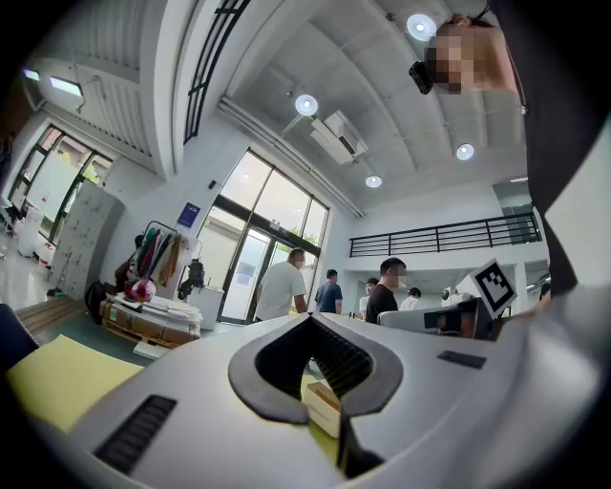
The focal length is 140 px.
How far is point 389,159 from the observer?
13.788 feet

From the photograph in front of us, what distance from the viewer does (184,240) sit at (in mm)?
2010

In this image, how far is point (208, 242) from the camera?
2758mm

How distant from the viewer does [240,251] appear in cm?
319.2

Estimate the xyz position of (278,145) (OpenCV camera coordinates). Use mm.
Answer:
(-785, -2628, 3433)

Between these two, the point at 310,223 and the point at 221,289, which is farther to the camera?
the point at 310,223

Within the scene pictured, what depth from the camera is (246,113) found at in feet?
8.808

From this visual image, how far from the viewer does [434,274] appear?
3.454m

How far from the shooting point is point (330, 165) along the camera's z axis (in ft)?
16.277

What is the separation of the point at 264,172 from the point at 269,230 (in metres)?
1.732

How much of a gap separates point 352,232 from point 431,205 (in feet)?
9.719

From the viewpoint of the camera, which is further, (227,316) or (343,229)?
(343,229)

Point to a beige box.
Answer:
(325, 406)

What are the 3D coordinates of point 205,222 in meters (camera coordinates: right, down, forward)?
(-2.202, -0.453, 2.744)

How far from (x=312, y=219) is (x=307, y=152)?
2242mm

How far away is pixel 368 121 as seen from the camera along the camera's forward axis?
10.931 feet

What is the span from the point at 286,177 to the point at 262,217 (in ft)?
5.363

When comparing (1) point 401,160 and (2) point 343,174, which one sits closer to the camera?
(1) point 401,160
